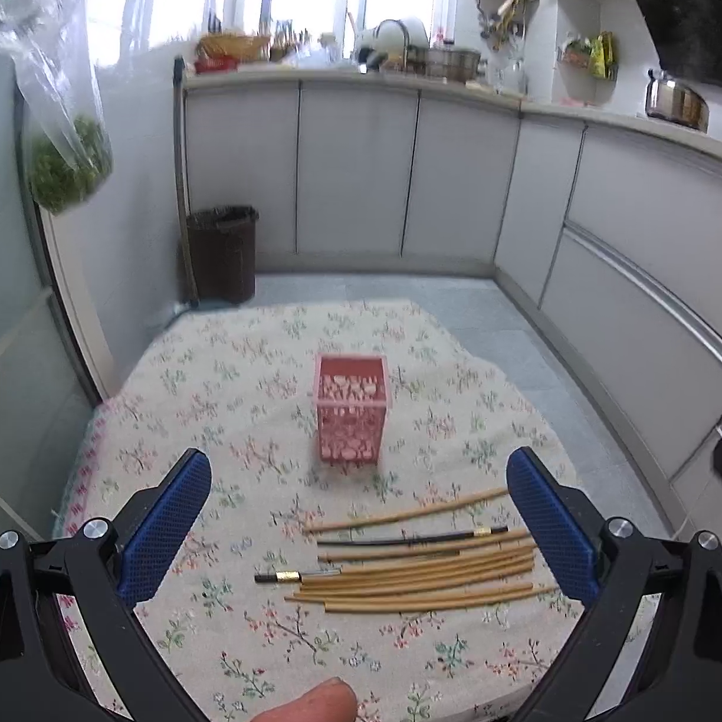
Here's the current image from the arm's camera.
Find the distance between the chopsticks and the camera. Give it in cm. -> 30.4 centimetres
Is the pink holder's width bigger than 12 centimetres? -> no
For this image, determine the depth of the cloth-covered bench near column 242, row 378. Give it in cm. -> 49.9 centimetres
Estimate the physical length of the pink holder from the picture. Give it in cm. -> 13.2 centimetres
